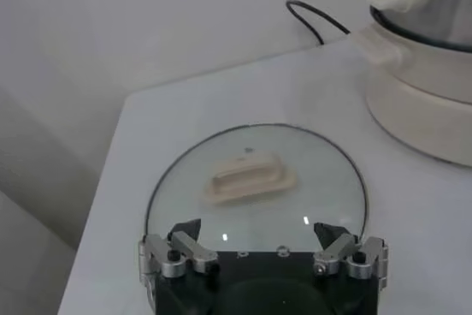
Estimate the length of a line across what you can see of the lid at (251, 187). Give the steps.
Actual size ≈ 27.5 cm
Endpoints: (156, 187), (363, 187)
Apparent size = 363 - 156 = 207 px
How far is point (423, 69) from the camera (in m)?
0.29
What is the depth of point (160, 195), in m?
0.39
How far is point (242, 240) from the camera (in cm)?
31.9
